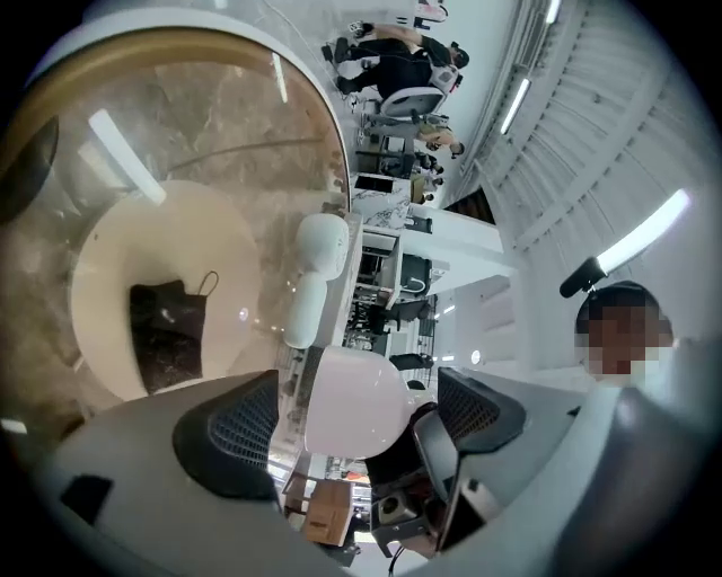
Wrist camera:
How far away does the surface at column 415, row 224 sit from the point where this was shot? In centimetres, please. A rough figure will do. 251 centimetres
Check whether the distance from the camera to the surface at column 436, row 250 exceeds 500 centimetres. no
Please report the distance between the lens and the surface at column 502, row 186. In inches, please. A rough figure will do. 107 inches
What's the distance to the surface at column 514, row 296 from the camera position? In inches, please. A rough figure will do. 79 inches
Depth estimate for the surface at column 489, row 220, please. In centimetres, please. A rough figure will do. 299 centimetres
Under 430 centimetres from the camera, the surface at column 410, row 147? yes
